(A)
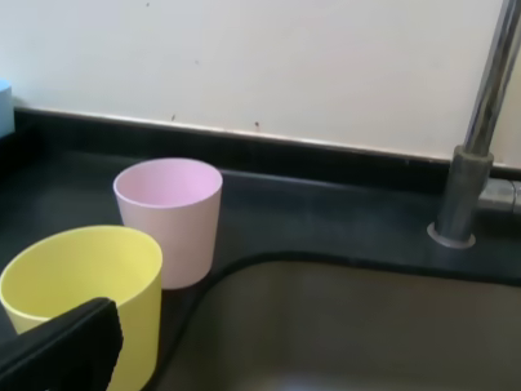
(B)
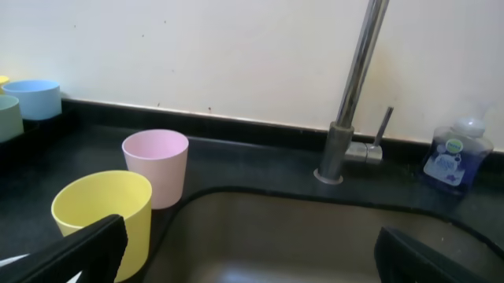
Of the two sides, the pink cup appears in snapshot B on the left.
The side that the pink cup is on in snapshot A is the left.
